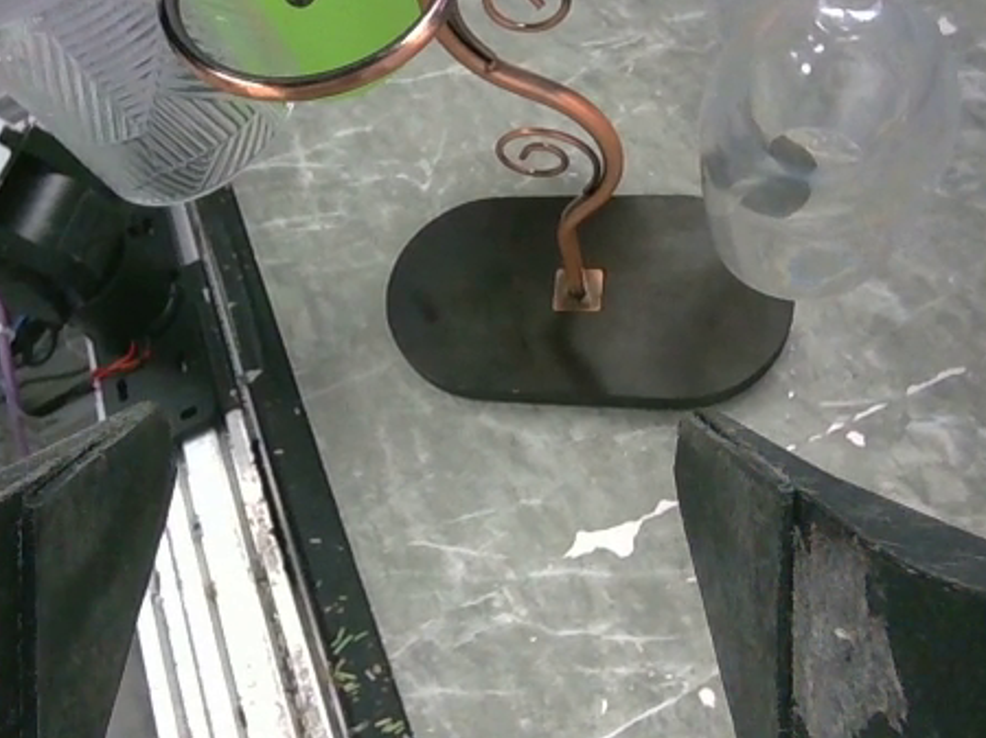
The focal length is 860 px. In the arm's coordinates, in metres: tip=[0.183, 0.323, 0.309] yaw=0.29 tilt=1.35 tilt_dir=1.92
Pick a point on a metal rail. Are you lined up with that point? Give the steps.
Metal rail: pixel (244, 522)
Going straight down, the gripper lands at: (610, 626)
Error right in the image ≈ -0.196 m
Error up in the image ≈ 0.061 m
Image right, in the arm's axes = (cos(yaw), sin(yaw)) = (cos(0.29), sin(0.29)) = (0.958, 0.286)
Image up, in the arm's axes = (-sin(yaw), cos(yaw)) = (-0.286, 0.958)
Move = error right · image right + error up · image up = -0.196 · (0.958, 0.286) + 0.061 · (-0.286, 0.958) = (-0.205, 0.002) m
Target = tip + move = (0.183, 0.323) + (-0.205, 0.002) = (-0.022, 0.325) m
Length of the move = √((-0.205)² + 0.002²) = 0.205 m
Lined up (within 0.02 m)? 0.205 ≥ 0.02, so no
